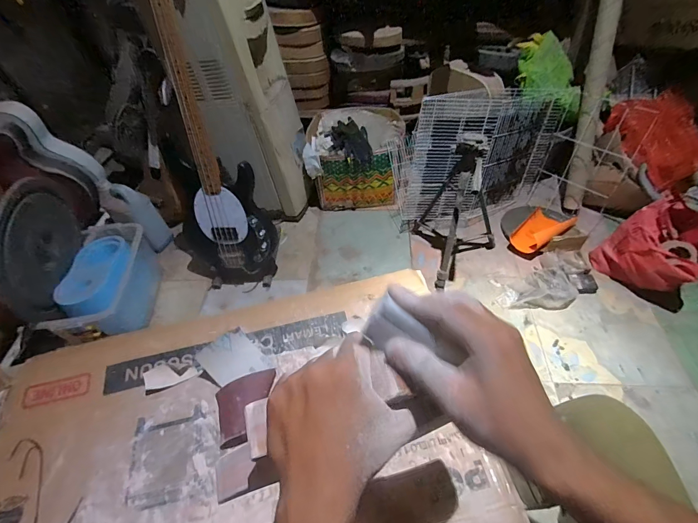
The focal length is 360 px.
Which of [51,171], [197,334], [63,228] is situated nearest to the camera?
[197,334]

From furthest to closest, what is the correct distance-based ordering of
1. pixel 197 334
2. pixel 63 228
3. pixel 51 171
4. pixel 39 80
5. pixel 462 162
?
pixel 39 80 > pixel 51 171 > pixel 63 228 > pixel 462 162 > pixel 197 334

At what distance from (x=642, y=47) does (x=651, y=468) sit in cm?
168.8

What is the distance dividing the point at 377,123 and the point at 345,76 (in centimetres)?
29.2

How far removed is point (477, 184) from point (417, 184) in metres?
0.380

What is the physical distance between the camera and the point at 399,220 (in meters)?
1.558

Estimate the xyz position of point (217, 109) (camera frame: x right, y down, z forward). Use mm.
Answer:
(-427, -494, 1169)

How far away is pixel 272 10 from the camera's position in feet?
4.613

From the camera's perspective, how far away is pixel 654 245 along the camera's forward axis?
3.590ft

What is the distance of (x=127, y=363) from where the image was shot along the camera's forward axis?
74.8 centimetres

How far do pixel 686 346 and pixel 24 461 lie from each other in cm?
169.8

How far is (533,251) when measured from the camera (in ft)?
4.345

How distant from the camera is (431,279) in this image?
1345 millimetres

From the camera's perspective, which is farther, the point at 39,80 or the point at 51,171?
the point at 39,80

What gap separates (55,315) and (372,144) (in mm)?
1212

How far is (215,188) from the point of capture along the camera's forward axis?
3.791ft

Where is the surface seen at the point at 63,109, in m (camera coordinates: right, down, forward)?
(-1.304, -0.696, 1.639)

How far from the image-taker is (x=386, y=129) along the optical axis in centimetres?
144.3

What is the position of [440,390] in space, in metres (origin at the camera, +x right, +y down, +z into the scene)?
(0.063, 0.089, 0.246)

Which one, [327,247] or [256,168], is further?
[327,247]

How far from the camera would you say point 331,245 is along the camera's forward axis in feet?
4.978

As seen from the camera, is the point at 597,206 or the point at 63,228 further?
the point at 597,206

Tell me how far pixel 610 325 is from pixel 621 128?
719 mm
